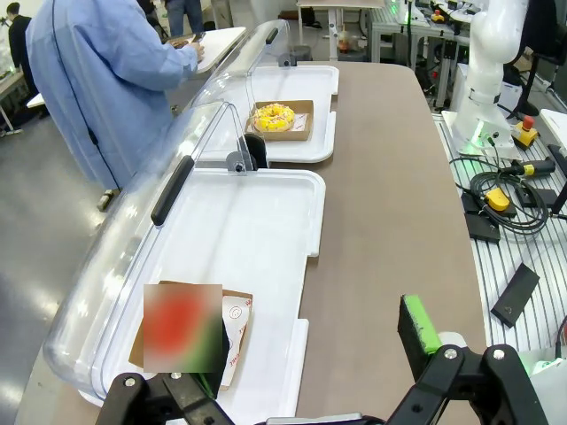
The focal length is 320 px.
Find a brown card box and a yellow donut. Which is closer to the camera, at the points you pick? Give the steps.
Brown card box: pixel (302, 106), depth ≈ 78.1 cm
Yellow donut: pixel (276, 117), depth ≈ 70.7 cm
Comparison: 70.7 < 78.1
Closer: yellow donut
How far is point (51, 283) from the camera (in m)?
1.481
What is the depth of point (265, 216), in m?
0.525
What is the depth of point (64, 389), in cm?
33.2
